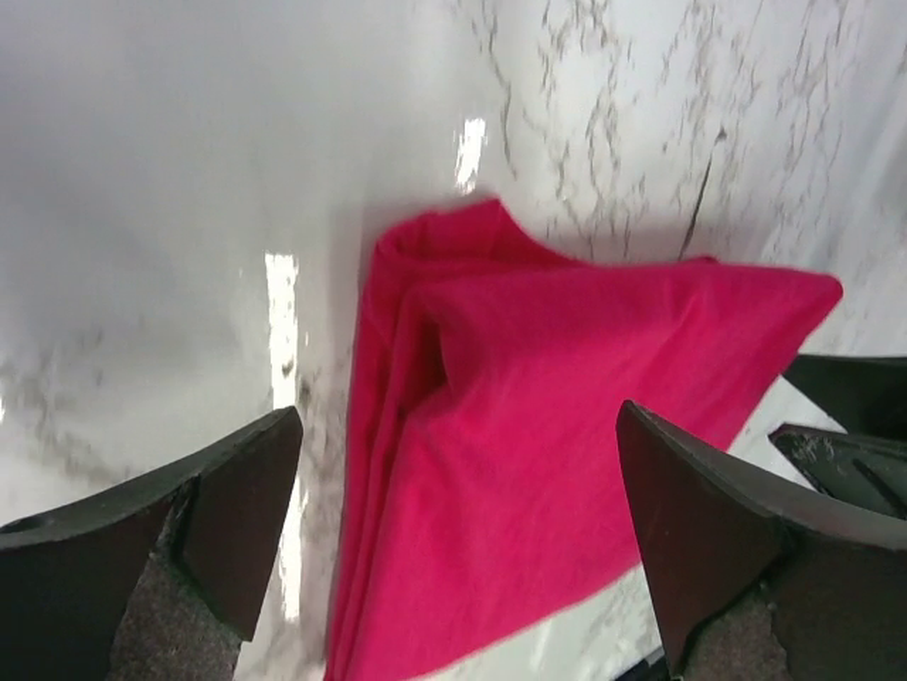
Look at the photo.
> In order to align with the red cloth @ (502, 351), should the arm translate left or right?
A: right
B: left
A: right
